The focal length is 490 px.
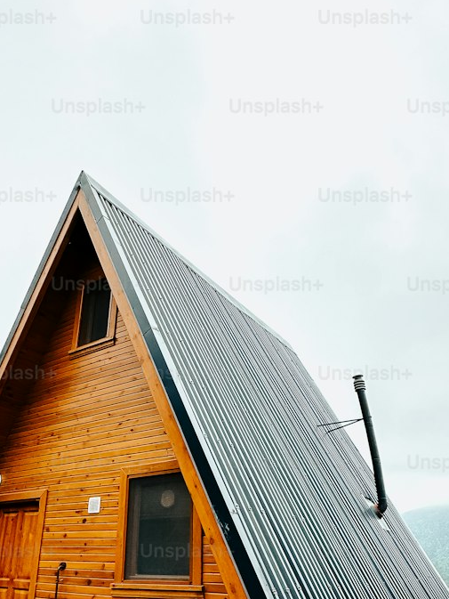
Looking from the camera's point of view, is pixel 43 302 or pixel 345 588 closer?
pixel 345 588

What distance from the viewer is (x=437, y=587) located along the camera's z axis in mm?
7078

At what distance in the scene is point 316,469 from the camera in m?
5.70

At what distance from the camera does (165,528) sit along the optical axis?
13.4ft

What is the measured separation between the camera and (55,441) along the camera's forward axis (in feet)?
17.4

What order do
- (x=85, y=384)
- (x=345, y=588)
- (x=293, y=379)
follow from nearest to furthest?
(x=345, y=588)
(x=85, y=384)
(x=293, y=379)

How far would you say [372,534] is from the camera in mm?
5869

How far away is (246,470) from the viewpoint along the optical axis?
3.81 metres

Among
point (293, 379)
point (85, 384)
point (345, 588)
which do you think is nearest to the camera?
point (345, 588)

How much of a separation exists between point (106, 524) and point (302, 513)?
1915 mm

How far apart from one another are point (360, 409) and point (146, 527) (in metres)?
2.90

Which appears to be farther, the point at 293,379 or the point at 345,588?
the point at 293,379

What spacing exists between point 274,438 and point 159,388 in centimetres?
195

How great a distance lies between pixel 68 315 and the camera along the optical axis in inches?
241

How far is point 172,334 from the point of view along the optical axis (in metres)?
4.59

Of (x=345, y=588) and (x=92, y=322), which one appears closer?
(x=345, y=588)

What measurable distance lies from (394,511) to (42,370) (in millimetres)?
6686

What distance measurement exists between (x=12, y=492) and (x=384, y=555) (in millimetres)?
4619

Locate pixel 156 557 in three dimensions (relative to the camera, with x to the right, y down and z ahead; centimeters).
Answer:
(-61, 233, 400)

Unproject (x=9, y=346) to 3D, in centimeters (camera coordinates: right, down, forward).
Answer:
(-252, 58, 556)

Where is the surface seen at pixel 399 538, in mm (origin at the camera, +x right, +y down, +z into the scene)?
(2739, 3742, 7220)

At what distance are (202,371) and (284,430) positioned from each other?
1.64 metres

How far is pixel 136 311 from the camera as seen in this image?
14.0 feet
